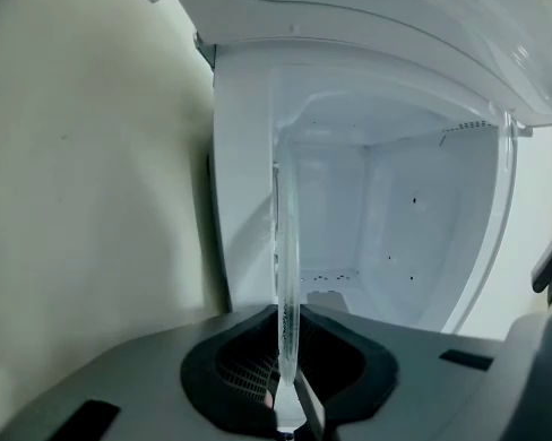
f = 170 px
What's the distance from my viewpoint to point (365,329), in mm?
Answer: ~63 millimeters
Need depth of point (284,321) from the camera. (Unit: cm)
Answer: ~9.2 centimeters
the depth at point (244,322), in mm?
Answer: ~78 millimeters
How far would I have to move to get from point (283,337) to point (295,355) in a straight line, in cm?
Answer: ~1.5 centimeters
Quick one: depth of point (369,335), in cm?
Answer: ~5.8 centimeters
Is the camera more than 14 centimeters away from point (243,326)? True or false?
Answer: False
